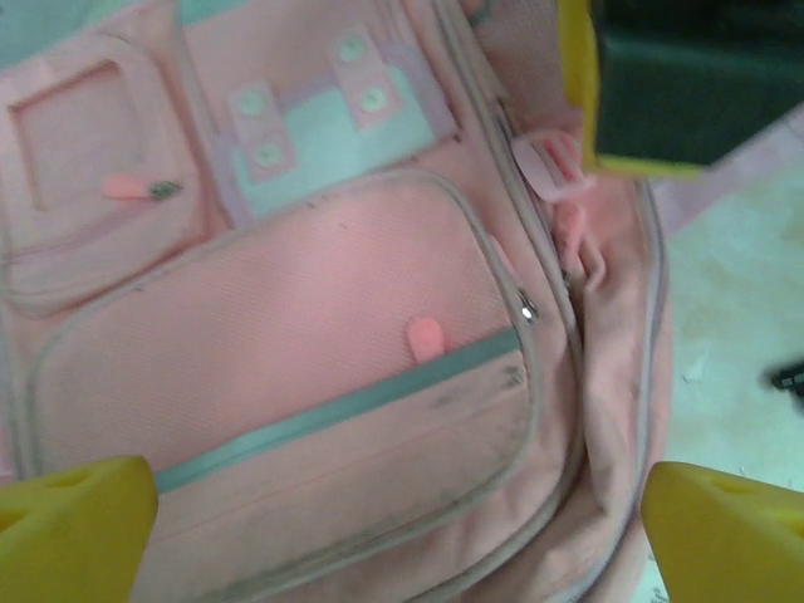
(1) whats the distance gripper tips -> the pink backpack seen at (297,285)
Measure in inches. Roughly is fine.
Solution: 5
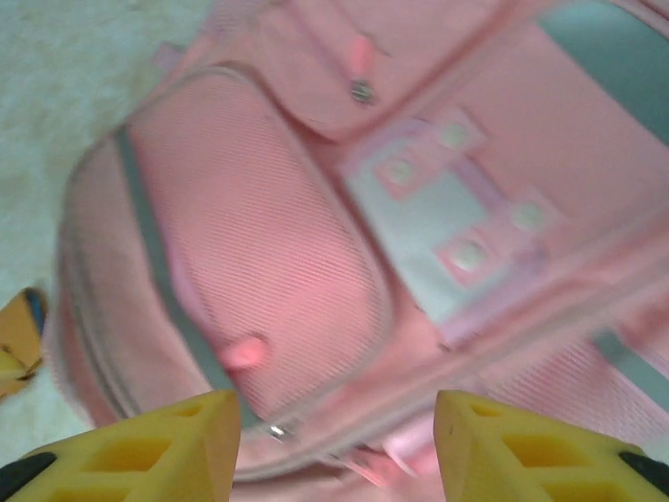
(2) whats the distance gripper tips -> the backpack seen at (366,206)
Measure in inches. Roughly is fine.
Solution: 6
